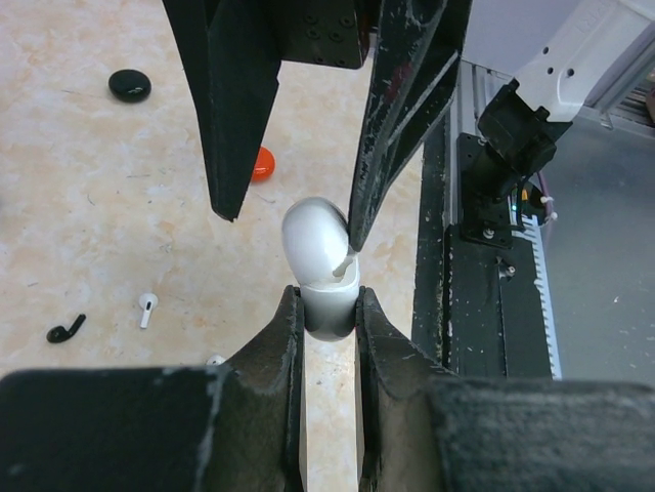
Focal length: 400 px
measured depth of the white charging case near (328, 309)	12.8cm
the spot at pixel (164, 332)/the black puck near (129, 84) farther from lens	The black puck near (129, 84)
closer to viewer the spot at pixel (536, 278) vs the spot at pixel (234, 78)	The spot at pixel (234, 78)
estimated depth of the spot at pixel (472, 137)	60.2cm
